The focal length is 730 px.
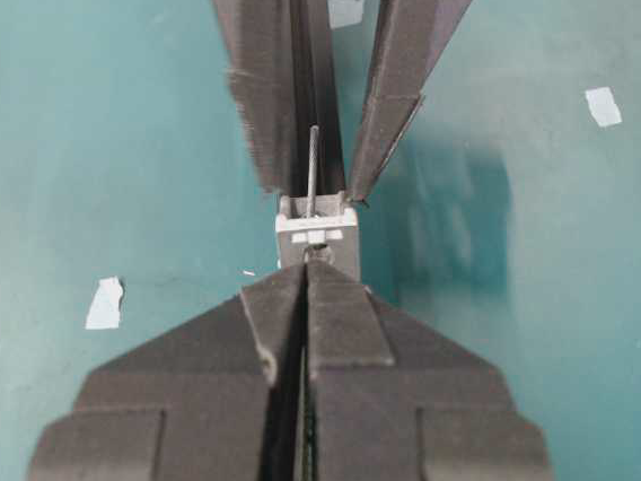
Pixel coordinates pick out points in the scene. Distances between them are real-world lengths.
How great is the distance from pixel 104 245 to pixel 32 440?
0.068m

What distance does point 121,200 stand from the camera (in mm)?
257

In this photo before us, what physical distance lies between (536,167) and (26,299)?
17.8cm

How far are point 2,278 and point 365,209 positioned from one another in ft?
0.402

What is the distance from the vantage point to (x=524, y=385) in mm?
213

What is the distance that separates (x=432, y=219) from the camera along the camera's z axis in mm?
247

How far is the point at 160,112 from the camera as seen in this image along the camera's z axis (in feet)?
0.918

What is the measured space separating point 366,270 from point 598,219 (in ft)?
0.262

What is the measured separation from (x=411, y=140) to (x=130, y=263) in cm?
10.8

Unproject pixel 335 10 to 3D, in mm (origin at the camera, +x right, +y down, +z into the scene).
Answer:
(6, -96, 307)

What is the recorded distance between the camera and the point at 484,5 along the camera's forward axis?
1.005 feet

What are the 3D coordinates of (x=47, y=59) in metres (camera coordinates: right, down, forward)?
(-0.111, -0.073, 0.299)

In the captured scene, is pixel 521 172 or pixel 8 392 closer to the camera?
pixel 8 392

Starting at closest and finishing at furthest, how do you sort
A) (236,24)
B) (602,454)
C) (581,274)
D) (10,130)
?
(236,24) < (602,454) < (581,274) < (10,130)

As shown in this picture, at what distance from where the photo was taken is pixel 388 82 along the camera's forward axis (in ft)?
0.488

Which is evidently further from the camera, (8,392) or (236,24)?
(8,392)

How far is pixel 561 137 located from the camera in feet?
0.868

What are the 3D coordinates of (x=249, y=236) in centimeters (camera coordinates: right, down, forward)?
(-2.4, -0.1, 24.6)

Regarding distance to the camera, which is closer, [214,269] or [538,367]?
[538,367]

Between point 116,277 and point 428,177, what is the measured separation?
11.1 centimetres

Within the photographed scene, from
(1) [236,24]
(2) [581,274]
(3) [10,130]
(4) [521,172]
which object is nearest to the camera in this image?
(1) [236,24]

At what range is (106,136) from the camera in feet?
0.900

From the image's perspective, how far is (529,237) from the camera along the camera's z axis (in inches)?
9.50
